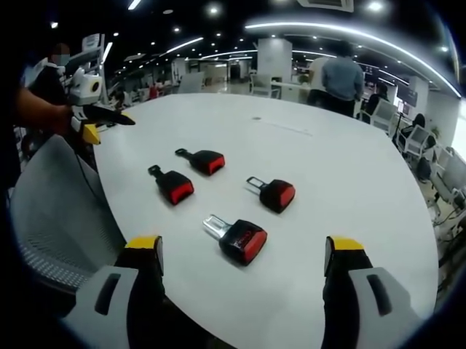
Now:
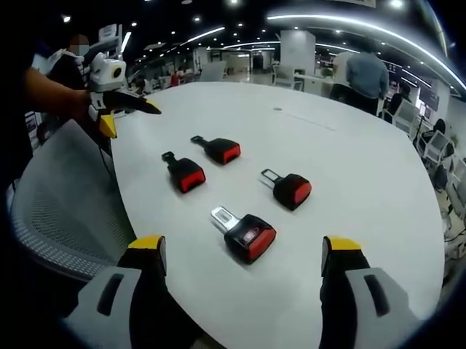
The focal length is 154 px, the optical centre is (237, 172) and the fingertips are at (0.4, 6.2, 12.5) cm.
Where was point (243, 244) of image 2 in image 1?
[238, 247]
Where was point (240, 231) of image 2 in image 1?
[233, 236]
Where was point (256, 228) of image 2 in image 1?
[248, 231]
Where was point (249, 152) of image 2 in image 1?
[232, 161]
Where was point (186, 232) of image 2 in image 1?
[180, 241]
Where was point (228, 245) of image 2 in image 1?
[223, 250]
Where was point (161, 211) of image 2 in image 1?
[153, 224]
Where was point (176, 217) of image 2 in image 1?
[169, 228]
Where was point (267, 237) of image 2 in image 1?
[259, 239]
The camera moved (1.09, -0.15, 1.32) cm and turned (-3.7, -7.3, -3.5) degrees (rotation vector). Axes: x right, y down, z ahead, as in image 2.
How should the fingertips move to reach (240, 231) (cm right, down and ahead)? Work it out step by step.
Match in image 1: (233, 236)
Lens distortion: too large to triangulate
Depth ≈ 17.3 cm
Right of the camera ≈ 0.4 cm
Down from the camera ≈ 7.0 cm
From the fingertips = (right, down, depth) - fingertips = (0.4, 7.0, 17.3) - (0.4, 6.2, 12.5) = (0.0, 0.8, 4.8) cm
Between the fingers? no
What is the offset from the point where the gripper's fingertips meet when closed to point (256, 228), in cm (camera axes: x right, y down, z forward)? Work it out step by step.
Match in image 1: (248, 231)
Lens distortion: small
Corrected for the turn = (248, 231) rotated by (3.7, 7.3, 3.5) degrees = (264, 222)
Disparity in x = 264 - 256 = 8 px, too small to triangulate
Depth ≈ 17.3 cm
Right of the camera ≈ 2.3 cm
Down from the camera ≈ 6.7 cm
From the fingertips = (right, down, depth) - fingertips = (2.3, 6.7, 17.3) - (0.4, 6.2, 12.5) = (1.9, 0.5, 4.8) cm
Between the fingers? no
